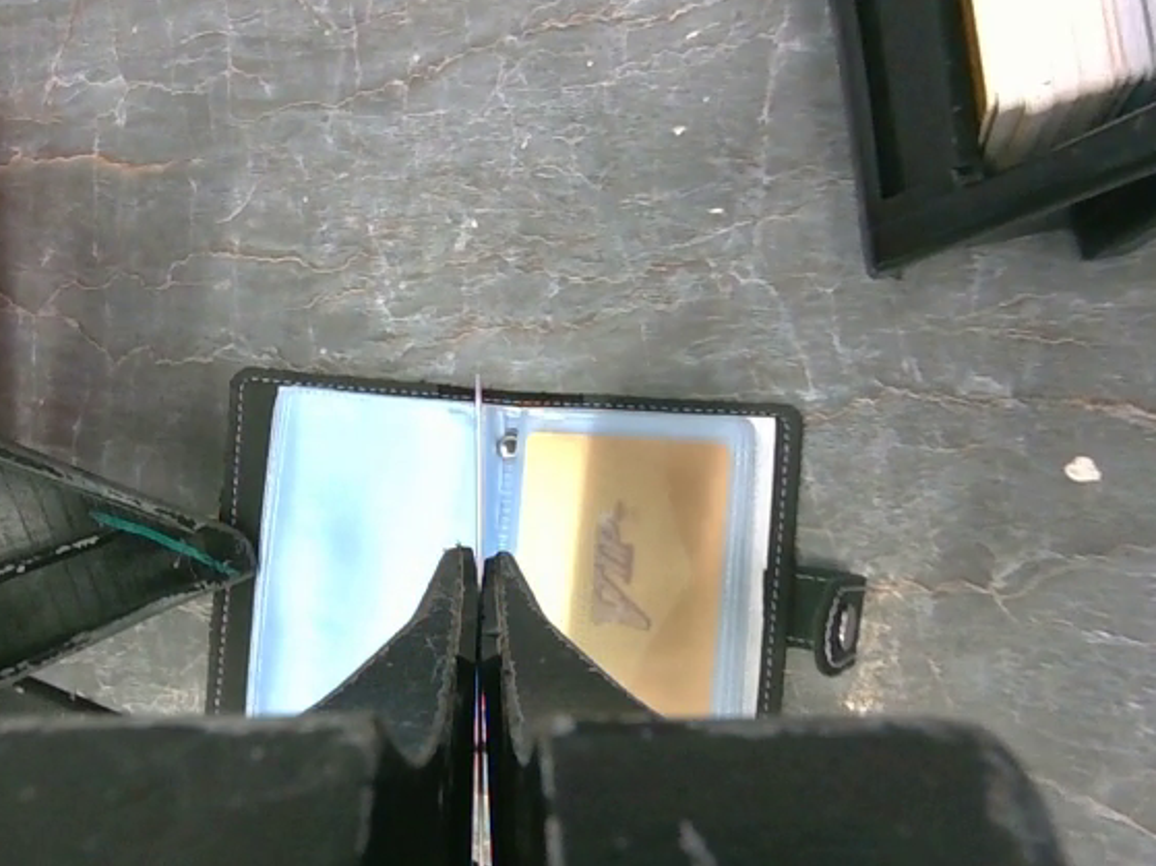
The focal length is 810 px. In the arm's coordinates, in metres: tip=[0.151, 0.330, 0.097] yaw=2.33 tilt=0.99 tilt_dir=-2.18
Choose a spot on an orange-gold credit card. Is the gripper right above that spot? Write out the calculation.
Orange-gold credit card: at (625, 515)
Where the gripper would land: (558, 561)
Offset right in the image ≈ 0.017 m
Offset up in the image ≈ 0.012 m
Image right, in the arm's axes = (cos(yaw), sin(yaw)) = (cos(2.33), sin(2.33)) = (-0.688, 0.725)
Image up, in the arm's axes = (-sin(yaw), cos(yaw)) = (-0.725, -0.688)
Move = offset right * image right + offset up * image up = 0.017 * (-0.688, 0.725) + 0.012 * (-0.725, -0.688) = (-0.020, 0.004) m
New position = tip + move = (0.151, 0.330) + (-0.020, 0.004) = (0.131, 0.334) m
Length of the move = sqrt((-0.020)^2 + 0.004^2) = 0.02040 m
Lined up (within 0.02 m)? 0.02040 >= 0.02, so no
